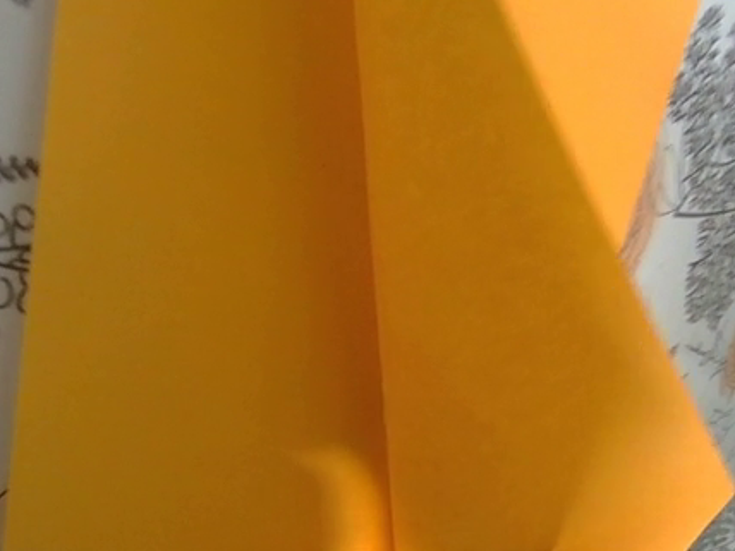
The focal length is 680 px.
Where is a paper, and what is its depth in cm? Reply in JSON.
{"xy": [340, 179], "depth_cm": 8.0}
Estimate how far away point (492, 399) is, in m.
0.089
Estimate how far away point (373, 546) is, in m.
0.101
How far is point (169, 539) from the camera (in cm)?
7.7
